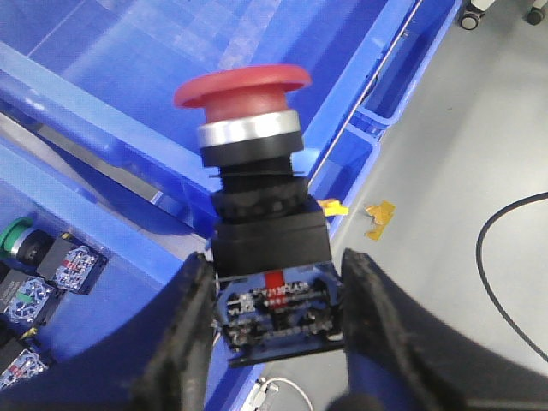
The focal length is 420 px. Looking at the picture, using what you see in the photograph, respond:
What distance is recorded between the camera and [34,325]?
33.6cm

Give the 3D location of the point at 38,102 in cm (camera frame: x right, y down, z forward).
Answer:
(-14.8, -5.3, 26.6)

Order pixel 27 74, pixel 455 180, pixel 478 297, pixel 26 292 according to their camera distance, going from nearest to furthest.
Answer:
pixel 27 74 < pixel 26 292 < pixel 478 297 < pixel 455 180

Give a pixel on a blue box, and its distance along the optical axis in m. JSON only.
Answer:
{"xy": [111, 128], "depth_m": 0.247}

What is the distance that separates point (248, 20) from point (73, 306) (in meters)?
0.348

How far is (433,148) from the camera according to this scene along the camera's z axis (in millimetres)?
1320

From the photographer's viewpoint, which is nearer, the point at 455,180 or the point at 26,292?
the point at 26,292

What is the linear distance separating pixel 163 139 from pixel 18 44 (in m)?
0.272

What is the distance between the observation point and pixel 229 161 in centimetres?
11.7

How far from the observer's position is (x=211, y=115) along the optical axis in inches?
4.70

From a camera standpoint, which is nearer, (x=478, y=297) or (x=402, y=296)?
(x=402, y=296)

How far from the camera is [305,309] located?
12.1 centimetres

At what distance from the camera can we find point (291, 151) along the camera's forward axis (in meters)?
0.121

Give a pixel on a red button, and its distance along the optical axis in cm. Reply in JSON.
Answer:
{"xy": [244, 90], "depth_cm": 11.5}

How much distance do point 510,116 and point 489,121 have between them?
0.074 m

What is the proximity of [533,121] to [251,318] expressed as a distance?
4.947ft

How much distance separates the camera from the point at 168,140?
0.247 m

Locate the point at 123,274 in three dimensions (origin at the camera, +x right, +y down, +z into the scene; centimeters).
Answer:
(-13.2, 7.7, 37.0)

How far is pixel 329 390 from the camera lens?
42.36 inches

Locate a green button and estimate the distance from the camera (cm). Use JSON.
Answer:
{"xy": [15, 235], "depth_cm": 34.3}
